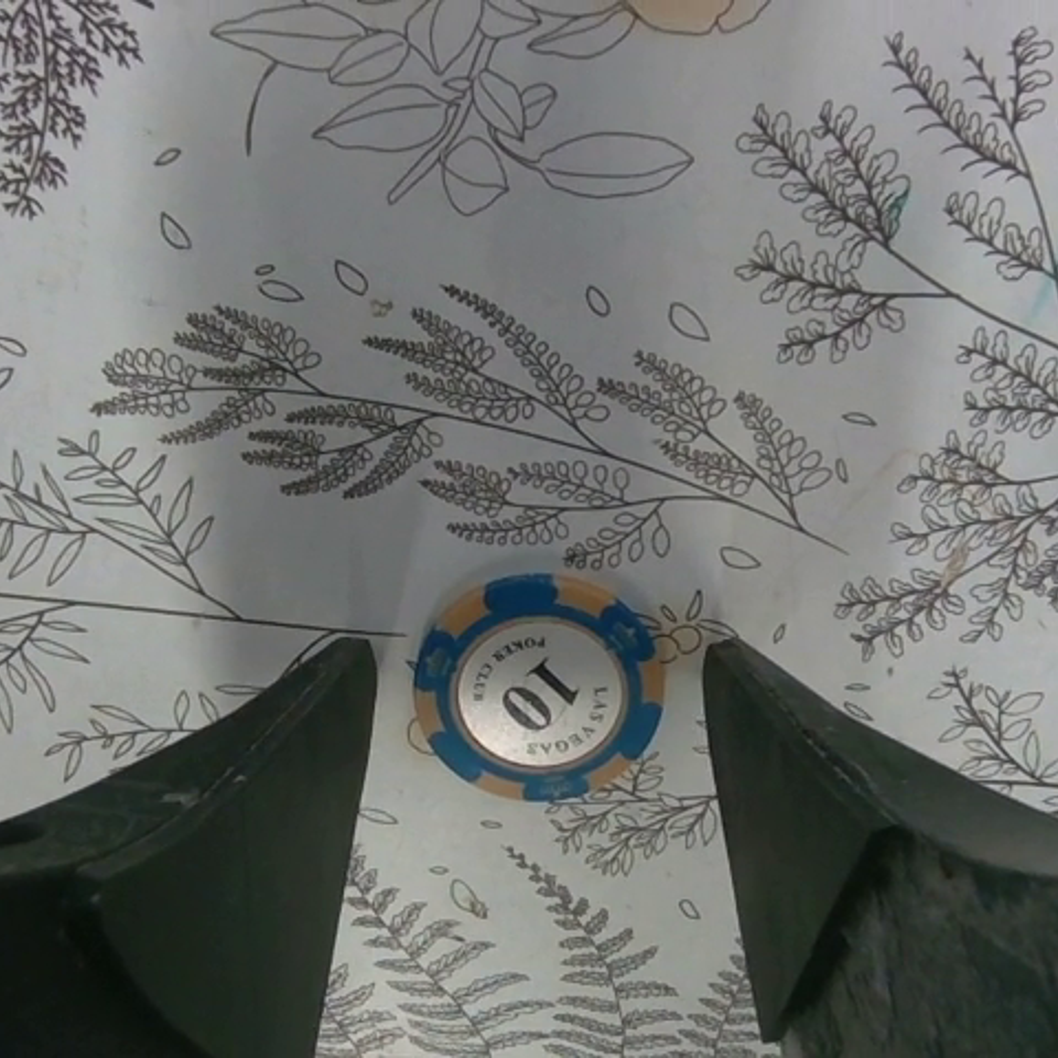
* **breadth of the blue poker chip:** 3.9 cm
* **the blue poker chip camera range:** 14.9 cm
